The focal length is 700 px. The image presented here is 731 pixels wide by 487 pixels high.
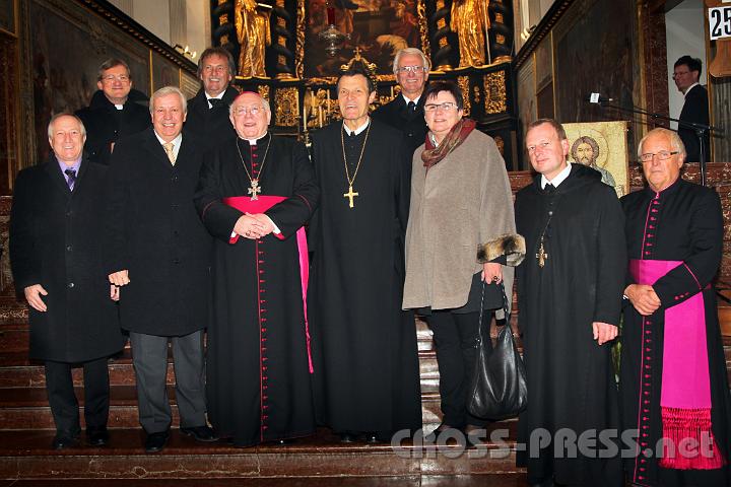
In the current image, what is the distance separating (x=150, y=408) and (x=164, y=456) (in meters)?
0.28

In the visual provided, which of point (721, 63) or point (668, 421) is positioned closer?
point (668, 421)

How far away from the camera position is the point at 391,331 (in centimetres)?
397

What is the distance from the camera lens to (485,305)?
143 inches

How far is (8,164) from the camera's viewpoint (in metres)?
8.20

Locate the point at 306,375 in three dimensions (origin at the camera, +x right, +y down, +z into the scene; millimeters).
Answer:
(-335, 747, 3969)

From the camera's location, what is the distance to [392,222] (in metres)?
4.02

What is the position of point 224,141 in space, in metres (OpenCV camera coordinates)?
(-0.88, -0.64, 4.41)

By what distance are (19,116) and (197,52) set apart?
7.38 metres

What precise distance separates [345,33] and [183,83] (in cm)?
383

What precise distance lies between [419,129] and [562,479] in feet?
8.07

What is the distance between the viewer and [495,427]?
4.17 metres

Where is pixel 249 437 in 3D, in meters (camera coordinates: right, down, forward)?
(-0.65, 1.09, 3.94)

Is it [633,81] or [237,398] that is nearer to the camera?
[237,398]

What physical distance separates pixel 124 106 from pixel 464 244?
294 cm

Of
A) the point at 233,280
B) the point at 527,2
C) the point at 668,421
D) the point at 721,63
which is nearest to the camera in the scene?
the point at 668,421

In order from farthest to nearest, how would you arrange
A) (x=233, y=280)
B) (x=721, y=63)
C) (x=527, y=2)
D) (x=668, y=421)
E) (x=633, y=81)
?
(x=527, y=2), (x=633, y=81), (x=721, y=63), (x=233, y=280), (x=668, y=421)

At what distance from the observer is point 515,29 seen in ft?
48.6

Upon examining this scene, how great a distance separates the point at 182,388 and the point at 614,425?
7.72 ft

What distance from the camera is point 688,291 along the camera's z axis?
330cm

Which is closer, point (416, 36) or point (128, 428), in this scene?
point (128, 428)

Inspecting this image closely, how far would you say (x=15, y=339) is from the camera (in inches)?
212

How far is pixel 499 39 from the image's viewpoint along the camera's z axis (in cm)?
1471
